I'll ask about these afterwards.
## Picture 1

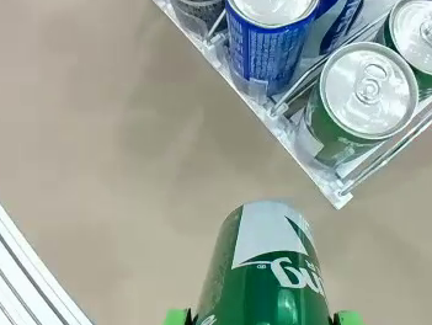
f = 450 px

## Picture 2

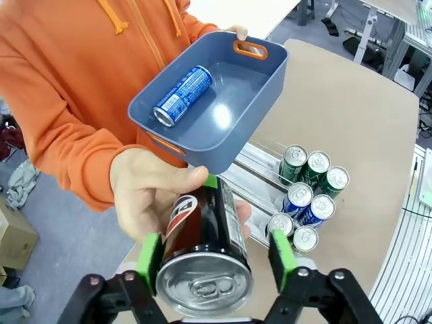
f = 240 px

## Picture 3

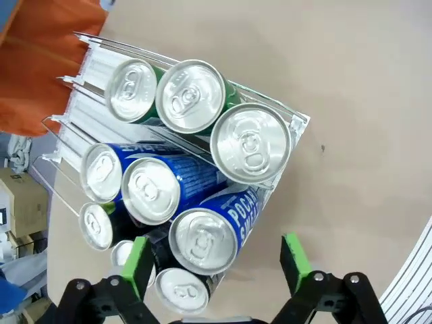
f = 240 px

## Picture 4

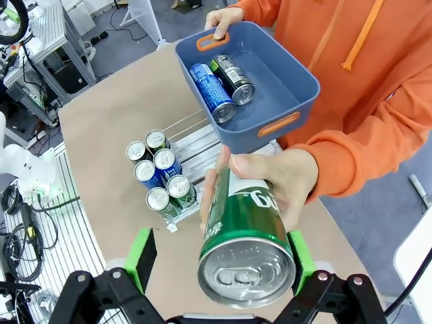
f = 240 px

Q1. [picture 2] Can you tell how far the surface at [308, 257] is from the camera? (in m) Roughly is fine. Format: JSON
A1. {"result_m": 0.54}

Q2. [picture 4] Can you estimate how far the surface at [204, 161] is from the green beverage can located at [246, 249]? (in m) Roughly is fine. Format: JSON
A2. {"result_m": 0.58}

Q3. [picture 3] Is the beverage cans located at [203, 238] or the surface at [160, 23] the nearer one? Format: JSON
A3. {"result": "beverage cans located at [203, 238]"}

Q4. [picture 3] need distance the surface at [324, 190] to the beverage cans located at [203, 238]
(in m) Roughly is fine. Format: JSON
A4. {"result_m": 0.17}

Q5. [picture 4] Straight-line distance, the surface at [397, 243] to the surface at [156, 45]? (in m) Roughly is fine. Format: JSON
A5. {"result_m": 2.66}

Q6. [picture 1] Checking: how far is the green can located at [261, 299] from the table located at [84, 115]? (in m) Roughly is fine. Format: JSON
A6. {"result_m": 0.30}

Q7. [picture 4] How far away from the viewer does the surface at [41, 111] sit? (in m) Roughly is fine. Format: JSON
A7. {"result_m": 1.65}

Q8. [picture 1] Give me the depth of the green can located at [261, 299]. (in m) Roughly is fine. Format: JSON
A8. {"result_m": 0.12}

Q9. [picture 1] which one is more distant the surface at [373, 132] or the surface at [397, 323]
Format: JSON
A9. {"result": "surface at [397, 323]"}

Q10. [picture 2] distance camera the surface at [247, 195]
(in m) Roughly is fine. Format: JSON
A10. {"result_m": 0.62}

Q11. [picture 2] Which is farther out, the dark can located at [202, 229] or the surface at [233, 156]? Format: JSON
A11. {"result": "surface at [233, 156]"}

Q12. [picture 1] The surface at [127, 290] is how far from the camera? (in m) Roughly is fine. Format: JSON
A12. {"result_m": 0.35}

